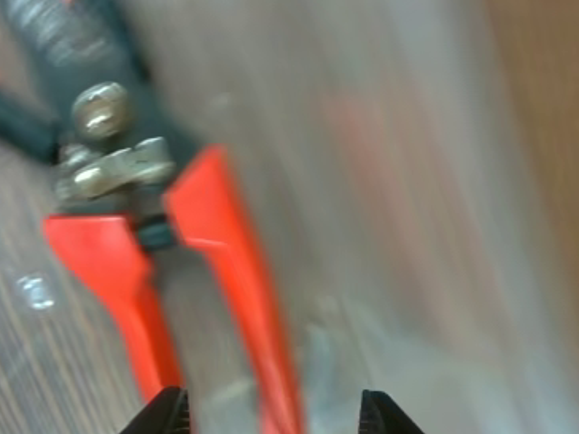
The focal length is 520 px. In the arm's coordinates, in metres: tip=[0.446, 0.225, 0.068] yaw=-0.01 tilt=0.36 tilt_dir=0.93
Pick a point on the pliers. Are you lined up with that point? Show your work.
Pliers: at (145, 185)
Where the gripper would land: (229, 312)
Gap right in the picture: about -0.023 m
Gap up in the picture: about 0.039 m
Picture right, in the arm's axes = (cos(yaw), sin(yaw)) = (cos(-0.01), sin(-0.01)) = (1.000, -0.010)
Picture up, in the arm's axes = (-sin(yaw), cos(yaw)) = (0.010, 1.000)
Move = gap right * picture right + gap up * picture up = -0.023 * (1.000, -0.010) + 0.039 * (0.010, 1.000) = (-0.023, 0.039) m
Goal = tip + move = (0.446, 0.225) + (-0.023, 0.039) = (0.423, 0.264) m
Distance to move = sqrt((-0.023)^2 + 0.039^2) = 0.045 m
Lined up (within 0.02 m)? 0.045 >= 0.02, so no
